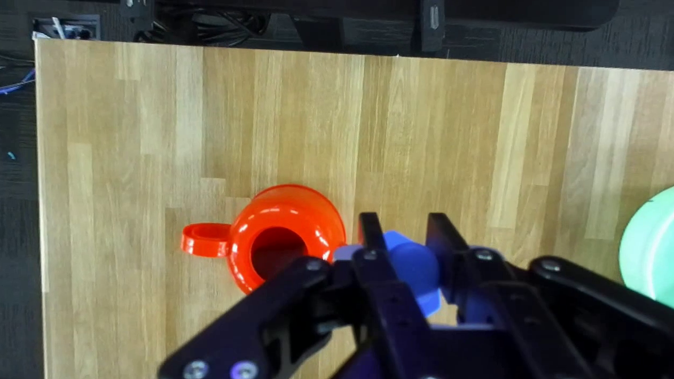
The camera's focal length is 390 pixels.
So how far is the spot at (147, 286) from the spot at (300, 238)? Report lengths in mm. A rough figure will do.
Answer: 206 millimeters
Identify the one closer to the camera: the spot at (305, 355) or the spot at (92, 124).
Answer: The spot at (305, 355)
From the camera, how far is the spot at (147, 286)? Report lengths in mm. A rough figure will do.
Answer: 437 millimeters
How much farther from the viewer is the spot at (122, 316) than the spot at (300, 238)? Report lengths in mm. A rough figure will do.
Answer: 87 millimeters
